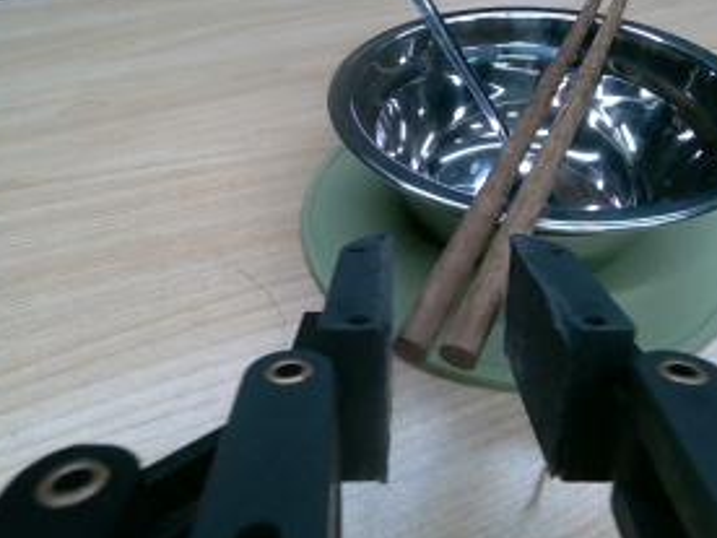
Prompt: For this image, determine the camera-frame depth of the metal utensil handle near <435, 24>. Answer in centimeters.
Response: 21.4 cm.

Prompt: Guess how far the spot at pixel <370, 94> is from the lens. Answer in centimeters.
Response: Approximately 19.7 cm.

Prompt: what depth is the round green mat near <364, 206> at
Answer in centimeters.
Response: It's roughly 21.4 cm from the lens.

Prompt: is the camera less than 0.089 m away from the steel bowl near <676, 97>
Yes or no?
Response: No.

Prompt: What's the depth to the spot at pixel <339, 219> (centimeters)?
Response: Maybe 21.0 cm.

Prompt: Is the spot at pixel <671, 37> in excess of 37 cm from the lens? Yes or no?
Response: No.

